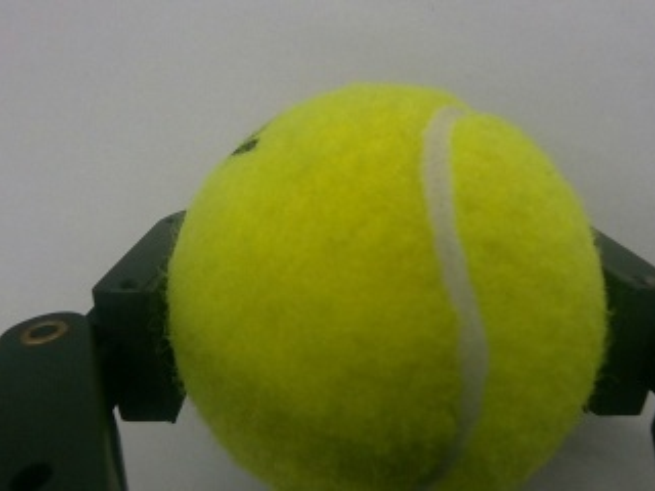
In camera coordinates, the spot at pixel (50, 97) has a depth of 0.148 m.
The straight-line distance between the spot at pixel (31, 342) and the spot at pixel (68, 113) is 0.103 m.
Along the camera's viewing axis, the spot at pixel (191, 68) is 0.141 m out.
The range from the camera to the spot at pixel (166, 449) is 0.107 m.
